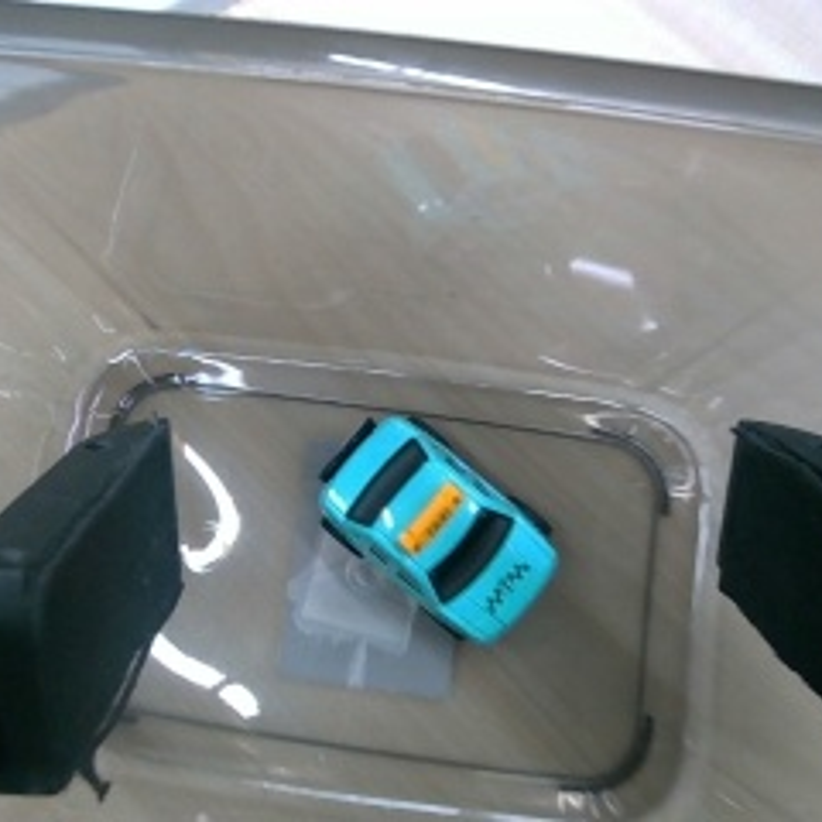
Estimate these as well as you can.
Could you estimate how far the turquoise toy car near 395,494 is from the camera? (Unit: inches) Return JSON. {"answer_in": 7.6}
